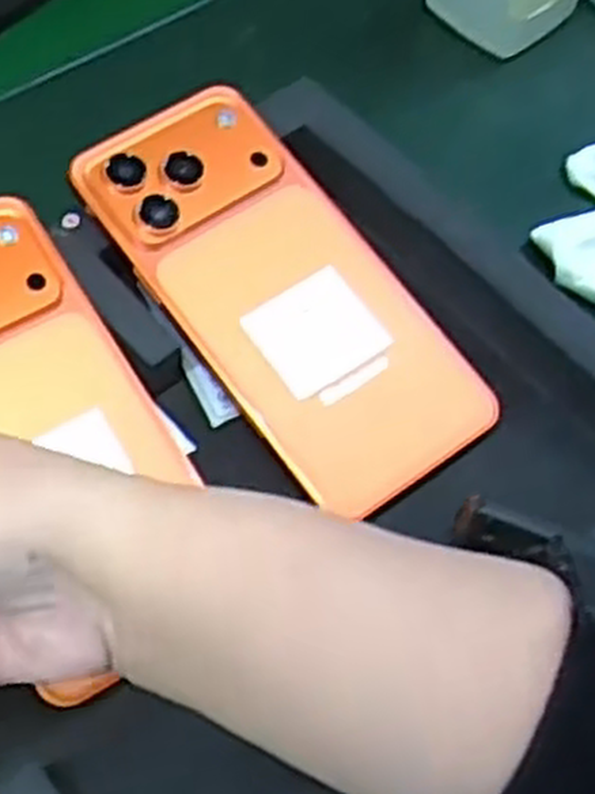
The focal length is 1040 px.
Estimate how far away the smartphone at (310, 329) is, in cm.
36.3
